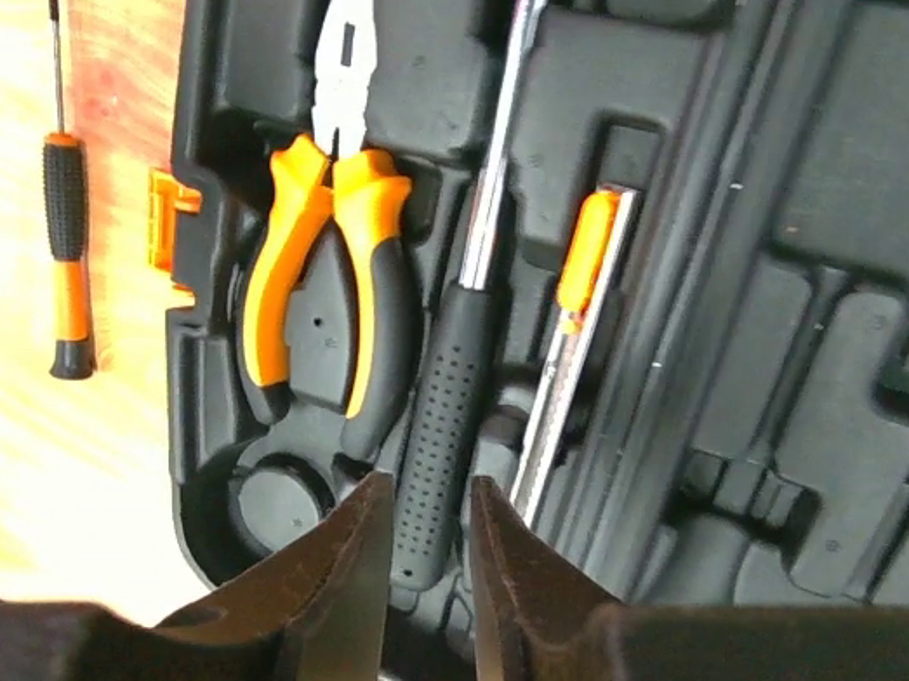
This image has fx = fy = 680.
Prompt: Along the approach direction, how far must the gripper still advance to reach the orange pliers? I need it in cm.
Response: Approx. 7.9 centimeters

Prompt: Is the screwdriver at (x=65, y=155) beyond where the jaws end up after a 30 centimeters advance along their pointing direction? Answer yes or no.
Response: No

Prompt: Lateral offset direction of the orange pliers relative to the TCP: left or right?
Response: Left

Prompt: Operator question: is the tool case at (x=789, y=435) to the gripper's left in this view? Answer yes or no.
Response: No

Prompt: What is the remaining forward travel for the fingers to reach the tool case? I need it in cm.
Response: Approx. 1.9 centimeters

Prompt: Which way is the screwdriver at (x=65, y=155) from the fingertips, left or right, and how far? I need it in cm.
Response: 13.6 centimeters left

